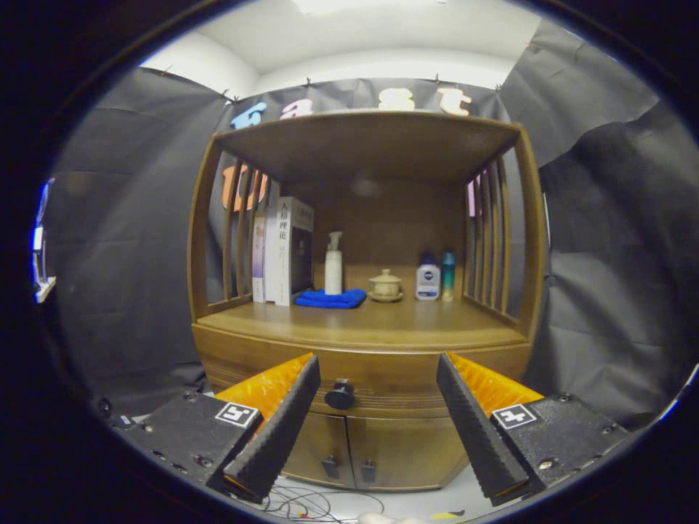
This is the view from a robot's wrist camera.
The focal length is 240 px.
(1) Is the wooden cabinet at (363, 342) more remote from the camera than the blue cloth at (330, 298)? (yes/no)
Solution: No
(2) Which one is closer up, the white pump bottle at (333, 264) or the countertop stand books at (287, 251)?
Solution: The countertop stand books
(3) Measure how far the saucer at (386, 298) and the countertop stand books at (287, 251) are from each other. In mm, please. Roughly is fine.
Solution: 263 mm
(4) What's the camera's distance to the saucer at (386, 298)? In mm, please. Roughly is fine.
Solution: 553 mm
